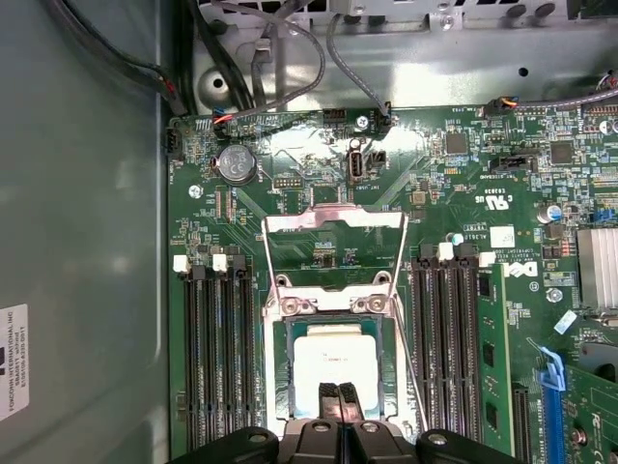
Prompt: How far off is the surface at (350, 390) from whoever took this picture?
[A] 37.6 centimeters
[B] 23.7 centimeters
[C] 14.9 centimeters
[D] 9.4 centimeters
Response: C

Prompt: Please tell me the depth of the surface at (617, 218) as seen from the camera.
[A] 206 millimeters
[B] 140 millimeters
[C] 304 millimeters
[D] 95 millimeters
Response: A

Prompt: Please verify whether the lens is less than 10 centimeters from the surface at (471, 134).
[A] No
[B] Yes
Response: A

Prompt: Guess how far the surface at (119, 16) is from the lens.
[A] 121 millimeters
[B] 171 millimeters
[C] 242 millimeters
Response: B

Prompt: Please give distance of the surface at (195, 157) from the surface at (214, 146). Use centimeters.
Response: 1.2 centimeters

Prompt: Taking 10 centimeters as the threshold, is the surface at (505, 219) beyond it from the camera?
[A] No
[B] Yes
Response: B

